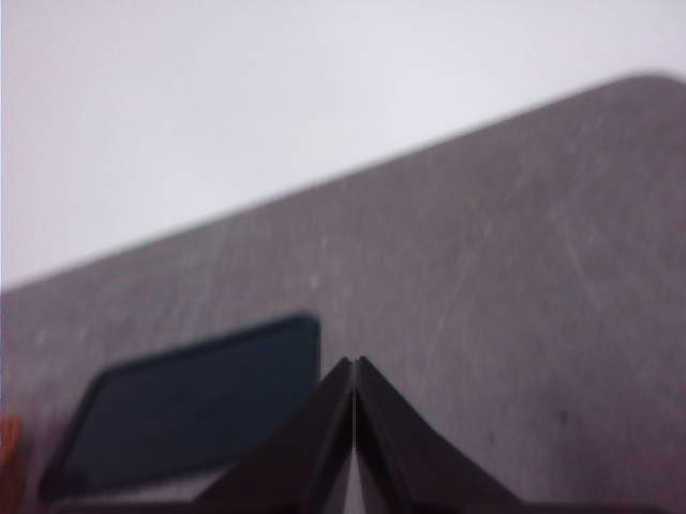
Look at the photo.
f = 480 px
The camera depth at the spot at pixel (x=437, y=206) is 62.2 cm.
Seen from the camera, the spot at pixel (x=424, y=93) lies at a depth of 73.9 cm.
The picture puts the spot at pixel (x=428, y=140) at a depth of 78.1 cm.
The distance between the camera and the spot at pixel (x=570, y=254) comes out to 47.8 cm.
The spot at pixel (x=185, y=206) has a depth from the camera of 80.7 cm.
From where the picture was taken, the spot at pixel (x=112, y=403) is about 50.5 cm away.
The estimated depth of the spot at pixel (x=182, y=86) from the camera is 70.2 cm.
